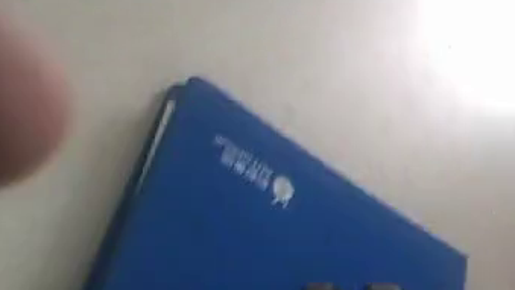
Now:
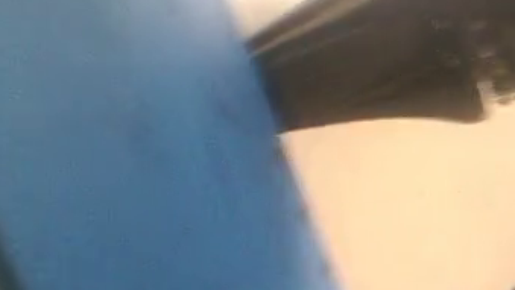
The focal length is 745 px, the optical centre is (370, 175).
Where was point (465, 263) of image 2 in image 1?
out of view
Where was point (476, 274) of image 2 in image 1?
out of view
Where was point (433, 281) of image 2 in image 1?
out of view
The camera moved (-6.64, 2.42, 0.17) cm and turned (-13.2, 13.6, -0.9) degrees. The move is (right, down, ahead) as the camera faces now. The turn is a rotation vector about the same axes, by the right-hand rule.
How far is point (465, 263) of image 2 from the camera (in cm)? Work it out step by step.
In image 1: out of view, so can't triangulate
Depth ≈ 39.0 cm
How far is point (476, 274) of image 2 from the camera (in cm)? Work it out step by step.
In image 1: out of view, so can't triangulate
Depth ≈ 40.0 cm
